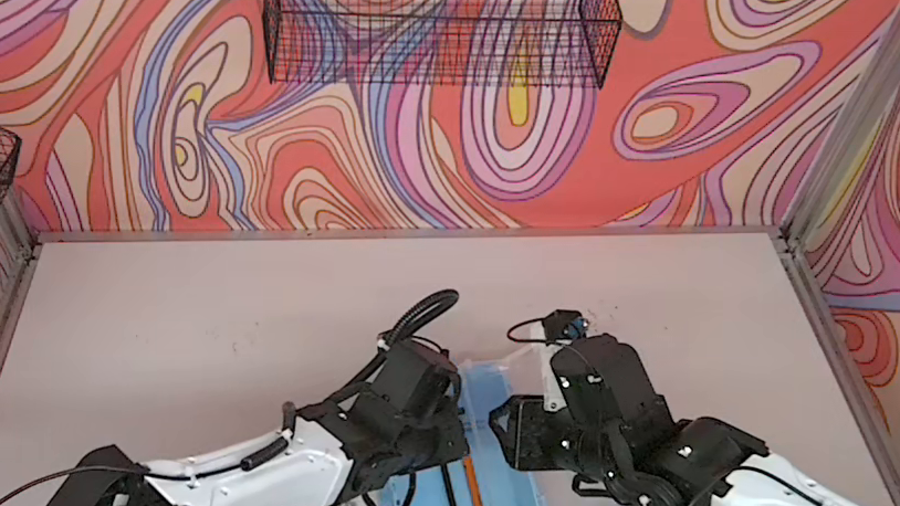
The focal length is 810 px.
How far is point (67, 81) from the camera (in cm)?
107.5
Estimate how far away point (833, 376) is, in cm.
108.1
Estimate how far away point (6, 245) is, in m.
1.239
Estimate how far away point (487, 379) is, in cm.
98.8
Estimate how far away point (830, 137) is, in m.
1.154
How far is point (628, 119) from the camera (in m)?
1.146
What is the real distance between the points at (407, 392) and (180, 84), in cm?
61.3
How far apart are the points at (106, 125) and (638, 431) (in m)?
0.845
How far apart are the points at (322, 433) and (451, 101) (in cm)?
62.7
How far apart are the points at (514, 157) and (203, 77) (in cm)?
45.2
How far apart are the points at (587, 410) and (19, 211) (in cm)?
93.9
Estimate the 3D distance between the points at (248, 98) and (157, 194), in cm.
22.5
